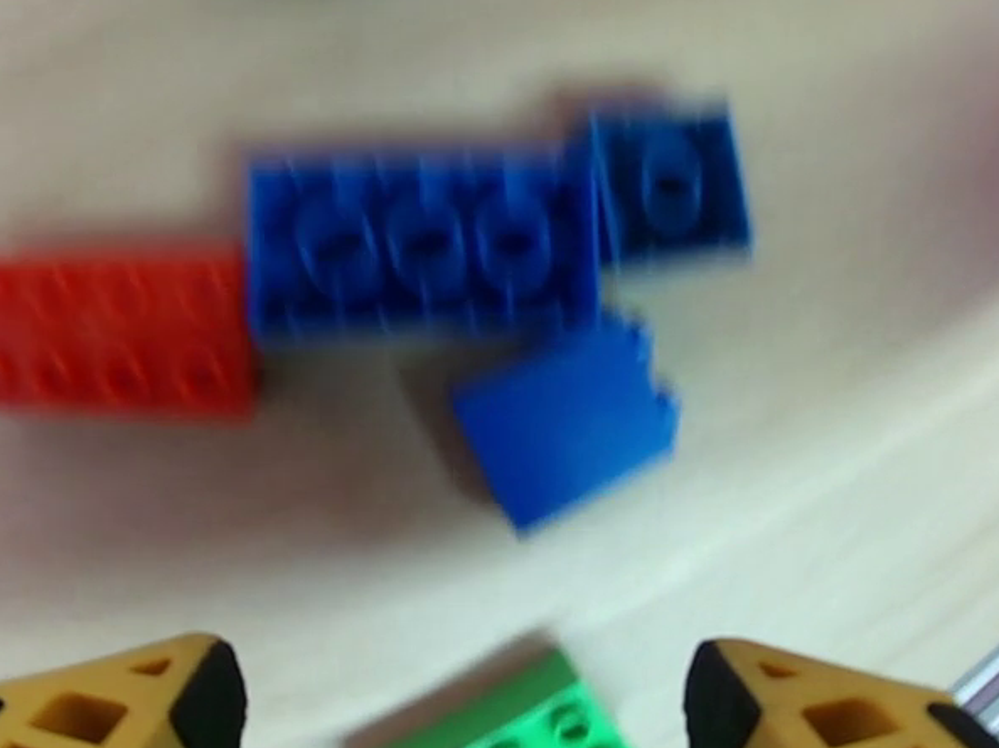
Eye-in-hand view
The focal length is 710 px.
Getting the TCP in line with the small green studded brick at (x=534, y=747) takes 0.6 inches right and 2.3 inches down.
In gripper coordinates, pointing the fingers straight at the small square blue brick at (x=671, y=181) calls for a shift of 1.6 inches right and 1.9 inches up.
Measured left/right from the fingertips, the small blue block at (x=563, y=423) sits 0.7 inches right.
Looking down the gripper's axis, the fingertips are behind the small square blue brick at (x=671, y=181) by 2.9 inches.
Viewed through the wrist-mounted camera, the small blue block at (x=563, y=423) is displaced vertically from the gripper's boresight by 0.2 inches up.
